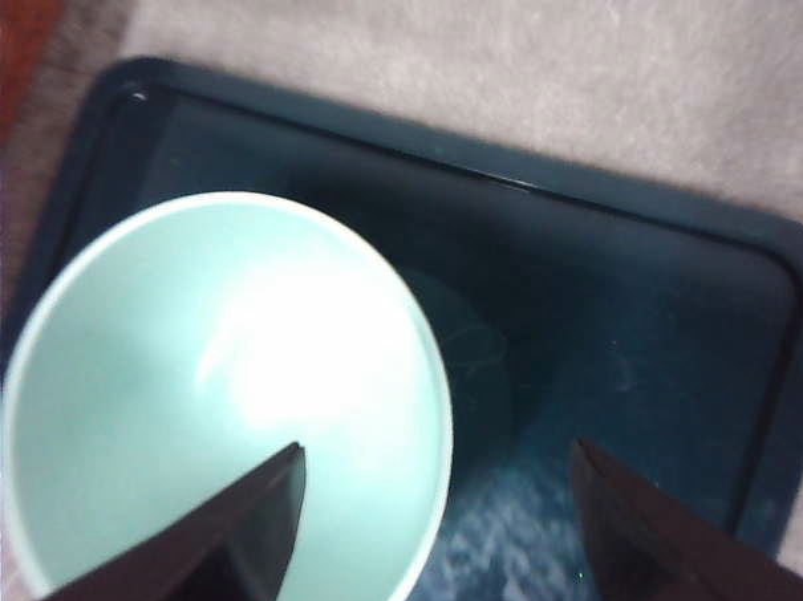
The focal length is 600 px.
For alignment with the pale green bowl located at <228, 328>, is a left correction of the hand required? Yes.
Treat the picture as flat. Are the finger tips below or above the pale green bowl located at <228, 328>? Below.
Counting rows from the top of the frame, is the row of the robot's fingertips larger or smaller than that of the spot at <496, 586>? Smaller.
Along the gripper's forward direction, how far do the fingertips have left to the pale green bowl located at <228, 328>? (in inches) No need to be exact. 3
